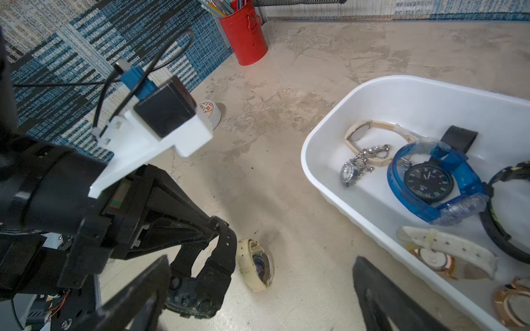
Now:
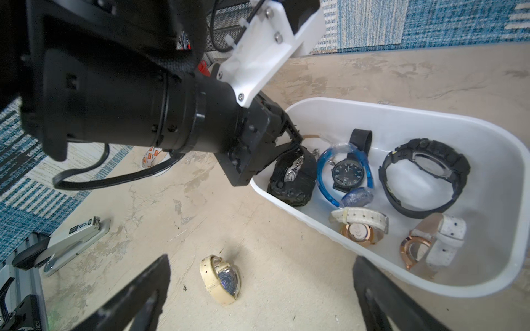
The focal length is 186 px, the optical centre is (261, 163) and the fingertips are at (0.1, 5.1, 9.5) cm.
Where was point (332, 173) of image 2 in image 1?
[405, 177]
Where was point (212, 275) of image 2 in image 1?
[249, 261]
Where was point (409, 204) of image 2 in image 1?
[521, 243]
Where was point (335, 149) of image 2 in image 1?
[414, 148]
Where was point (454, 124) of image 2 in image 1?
out of view
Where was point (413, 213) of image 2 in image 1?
[527, 257]
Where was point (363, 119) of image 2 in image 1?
[469, 114]
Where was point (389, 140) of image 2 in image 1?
[499, 148]
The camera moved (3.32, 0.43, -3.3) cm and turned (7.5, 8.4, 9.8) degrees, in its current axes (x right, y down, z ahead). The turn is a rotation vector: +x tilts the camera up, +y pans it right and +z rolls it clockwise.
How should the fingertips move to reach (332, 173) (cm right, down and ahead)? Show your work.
In image 1: (405, 177)
Lens distortion: small
Corrected for the turn = (405, 177) rotated by (-7.5, -8.4, -9.8) degrees = (369, 179)
Parallax in x = 369 - 332 = 37 px
Pixels from centre = 369 - 261 = 108 px
Depth = (focal length * move right - pixels from centre * move ahead) / parallax = (186 * 3.32 - 108 * (-3.3)) / 37 = (617.52 - (-356.4)) / 37 = 973.92 / 37 = 26.3 cm
Right of the camera: about 10.0 cm
Down from the camera: about 1.2 cm
Offset = (right, down, depth) - fingertips = (10.0, 1.2, 26.3) - (0.1, 5.1, 9.5) = (9.9, -3.9, 16.8) cm
Is that point where the fingertips would close? no
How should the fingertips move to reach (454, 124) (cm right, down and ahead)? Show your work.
In image 1: out of view, so can't triangulate
Depth by eye: about 19.1 cm
Right of the camera: about 19.9 cm
Down from the camera: about -3.8 cm
Offset = (right, down, depth) - fingertips = (19.9, -3.8, 19.1) - (0.1, 5.1, 9.5) = (19.8, -8.9, 9.6) cm
Is that point where the fingertips would close? no
